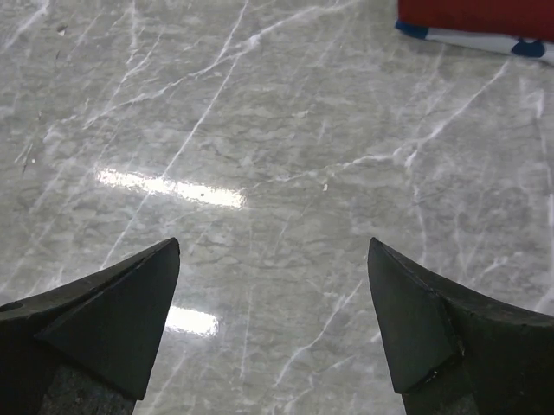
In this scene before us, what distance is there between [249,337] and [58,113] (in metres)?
0.331

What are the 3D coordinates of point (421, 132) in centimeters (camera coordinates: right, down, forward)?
(14.2, -7.6, 35.1)

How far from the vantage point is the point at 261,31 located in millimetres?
382

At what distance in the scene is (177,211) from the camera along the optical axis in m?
0.360

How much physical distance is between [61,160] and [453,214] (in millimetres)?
424

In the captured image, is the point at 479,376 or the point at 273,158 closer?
the point at 479,376

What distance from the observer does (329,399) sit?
1.054 feet

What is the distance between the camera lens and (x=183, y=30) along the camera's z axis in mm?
390

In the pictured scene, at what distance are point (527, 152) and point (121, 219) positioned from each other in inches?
16.77

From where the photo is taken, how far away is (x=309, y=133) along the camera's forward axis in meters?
0.361

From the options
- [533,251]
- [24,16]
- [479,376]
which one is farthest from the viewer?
[24,16]

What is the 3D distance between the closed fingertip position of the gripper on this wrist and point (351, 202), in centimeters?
21.2

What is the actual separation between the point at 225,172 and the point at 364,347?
22.4 centimetres

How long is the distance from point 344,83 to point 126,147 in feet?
0.814

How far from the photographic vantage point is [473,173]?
0.341m

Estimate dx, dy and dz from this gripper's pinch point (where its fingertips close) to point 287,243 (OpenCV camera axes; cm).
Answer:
(0.9, 2.0, 19.7)

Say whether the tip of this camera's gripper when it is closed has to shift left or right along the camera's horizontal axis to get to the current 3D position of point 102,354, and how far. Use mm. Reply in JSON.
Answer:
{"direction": "left", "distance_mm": 42}

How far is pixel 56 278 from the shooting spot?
360 millimetres

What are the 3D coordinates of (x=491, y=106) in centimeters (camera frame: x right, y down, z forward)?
(21.5, -10.3, 34.9)

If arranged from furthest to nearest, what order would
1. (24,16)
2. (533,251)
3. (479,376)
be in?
(24,16) > (533,251) > (479,376)

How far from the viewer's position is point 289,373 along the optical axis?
0.328 m

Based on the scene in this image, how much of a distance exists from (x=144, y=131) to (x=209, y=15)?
0.154 meters

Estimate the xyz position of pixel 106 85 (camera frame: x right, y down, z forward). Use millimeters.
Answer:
(-204, -139, 388)

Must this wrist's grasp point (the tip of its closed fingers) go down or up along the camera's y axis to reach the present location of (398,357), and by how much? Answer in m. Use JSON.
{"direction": "down", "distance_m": 0.031}

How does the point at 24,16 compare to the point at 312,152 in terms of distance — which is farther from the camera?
the point at 24,16

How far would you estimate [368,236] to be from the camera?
340mm

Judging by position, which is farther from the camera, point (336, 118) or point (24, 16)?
point (24, 16)
